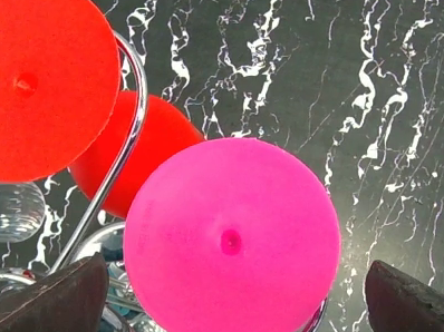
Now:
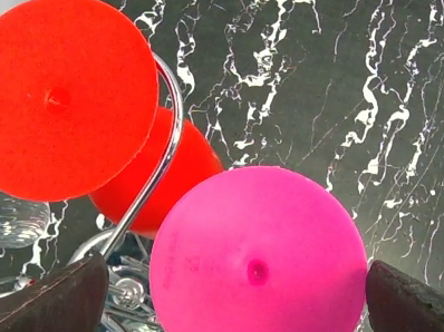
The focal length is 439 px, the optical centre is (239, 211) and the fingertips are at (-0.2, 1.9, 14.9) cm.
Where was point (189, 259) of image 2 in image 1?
[162, 230]
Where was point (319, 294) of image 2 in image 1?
[293, 264]
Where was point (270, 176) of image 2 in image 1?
[245, 147]
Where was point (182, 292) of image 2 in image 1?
[156, 264]
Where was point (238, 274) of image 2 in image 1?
[211, 244]
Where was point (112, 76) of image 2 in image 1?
[76, 57]
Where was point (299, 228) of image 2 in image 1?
[275, 199]
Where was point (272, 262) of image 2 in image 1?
[246, 232]
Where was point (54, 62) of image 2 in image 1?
[20, 47]
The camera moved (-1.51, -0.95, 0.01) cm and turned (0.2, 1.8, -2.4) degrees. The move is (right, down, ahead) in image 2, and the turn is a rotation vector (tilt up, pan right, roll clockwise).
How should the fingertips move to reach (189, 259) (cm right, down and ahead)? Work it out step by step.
Match in image 1: (162, 230)
Lens distortion: small
With the camera's turn undone = (162, 230) rotated by (-0.2, -1.8, 2.4) degrees = (147, 228)
Parallax in x = 147 - 189 = -42 px
Pixels from centre = 147 - 239 = -92 px
Depth = (focal length × move right - pixels from centre × move ahead) / parallax = (439 × (-1.51) - (-92) × 0.01) / (-42) = (-662.89 - (-0.92)) / (-42) = -661.97 / (-42) = 15.8 cm
Right of the camera = (x - centre x) × depth / focal length = (189 - 239) × 15.8 / 439 = -1.8 cm
Down from the camera = (y - centre y) × depth / focal length = (259 - 211) × 15.8 / 439 = 1.7 cm
From the fingertips = (right, down, depth) - fingertips = (-1.8, 1.7, 15.8) - (-0.2, 1.9, 14.9) = (-1.6, -0.2, 0.9) cm
If I closed now, would that point be between the fingertips? maybe
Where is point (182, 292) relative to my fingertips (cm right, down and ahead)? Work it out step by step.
Match in image 1: (156, 264)
Lens distortion: small
With the camera's turn undone = (156, 264) rotated by (-0.2, -1.8, 2.4) degrees = (139, 262)
Parallax in x = 139 - 182 = -43 px
Pixels from centre = 139 - 239 = -100 px
Depth = (focal length × move right - pixels from centre × move ahead) / parallax = (439 × (-1.51) - (-100) × 0.01) / (-43) = (-662.89 - (-1)) / (-43) = -661.89 / (-43) = 15.4 cm
Right of the camera = (x - centre x) × depth / focal length = (182 - 239) × 15.4 / 439 = -2.0 cm
Down from the camera = (y - centre y) × depth / focal length = (292 - 211) × 15.4 / 439 = 2.8 cm
From the fingertips = (right, down, depth) - fingertips = (-2.0, 2.8, 15.4) - (-0.2, 1.9, 14.9) = (-1.8, 0.9, 0.5) cm
If I closed now, would that point be between the fingertips? yes
